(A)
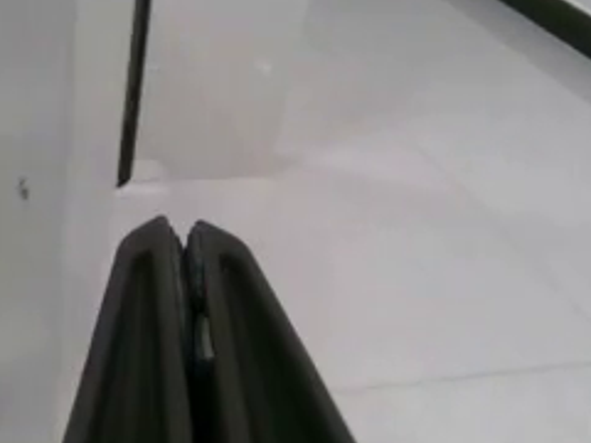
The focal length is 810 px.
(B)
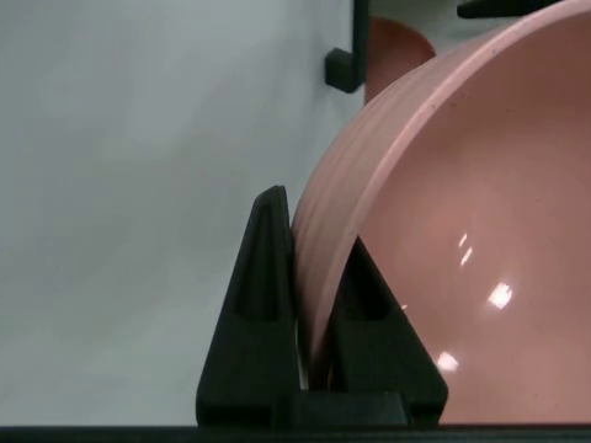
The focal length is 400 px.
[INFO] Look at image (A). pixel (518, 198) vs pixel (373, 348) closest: Pixel (373, 348)
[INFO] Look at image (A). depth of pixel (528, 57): 2.0 meters
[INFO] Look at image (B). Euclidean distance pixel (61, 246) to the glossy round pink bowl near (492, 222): 0.2 meters
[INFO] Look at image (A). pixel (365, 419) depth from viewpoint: 1.0 meters
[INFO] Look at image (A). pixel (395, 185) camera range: 1.4 meters
